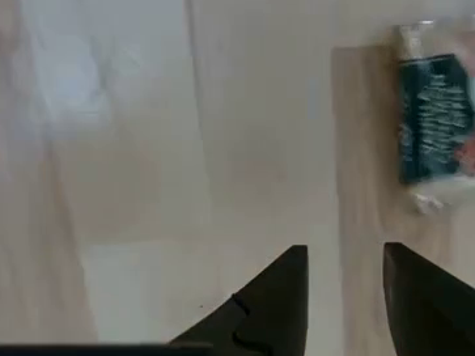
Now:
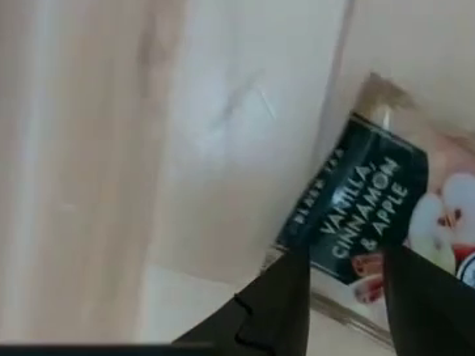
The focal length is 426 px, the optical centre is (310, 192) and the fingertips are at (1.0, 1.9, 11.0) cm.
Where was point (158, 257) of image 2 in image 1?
[86, 237]
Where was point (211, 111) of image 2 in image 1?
[87, 85]
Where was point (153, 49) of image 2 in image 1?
out of view
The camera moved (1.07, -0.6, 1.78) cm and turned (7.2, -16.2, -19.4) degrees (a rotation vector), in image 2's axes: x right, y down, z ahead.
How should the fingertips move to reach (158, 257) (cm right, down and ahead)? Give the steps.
In image 1: (86, 237)
Lens distortion: small
Without the rotation = (86, 237) rotated by (-7.2, 16.2, 19.4) degrees = (209, 232)
Shift in x = 209 − 158 = 51 px
Pixels from centre = 209 − 310 = -101 px
Depth = (focal length × move right − pixels from centre × move ahead) / shift = (426 × 1.07 − (-101) × 1.78) / 51 = (455.82 − (-179.78)) / 51 = 635.6 / 51 = 12.5 cm
Right of the camera = (x − centre x) × depth / focal length = (158 − 310) × 12.5 / 426 = -4.5 cm
Down from the camera = (y − centre y) × depth / focal length = (257 − 192) × 12.5 / 426 = 1.9 cm
Offset = (right, down, depth) − fingertips = (-4.5, 1.9, 12.5) − (1.0, 1.9, 11.0) = (-5.5, 0.0, 1.5) cm
Between the fingers? no
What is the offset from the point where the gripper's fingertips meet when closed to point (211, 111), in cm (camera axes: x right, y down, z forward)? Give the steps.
In image 1: (87, 85)
Lens distortion: small
Without the rotation = (87, 85) rotated by (-7.2, 16.2, 19.4) degrees = (259, 105)
Shift in x = 259 − 211 = 48 px
Pixels from centre = 259 − 310 = -51 px
Depth = (focal length × move right − pixels from centre × move ahead) / shift = (426 × 1.07 − (-51) × 1.78) / 48 = (455.82 − (-90.78)) / 48 = 546.6 / 48 = 11.4 cm
Right of the camera = (x − centre x) × depth / focal length = (211 − 310) × 11.4 / 426 = -2.6 cm
Down from the camera = (y − centre y) × depth / focal length = (111 − 192) × 11.4 / 426 = -2.2 cm
Offset = (right, down, depth) − fingertips = (-2.6, -2.2, 11.4) − (1.0, 1.9, 11.0) = (-3.6, -4.1, 0.4) cm
Between the fingers? no
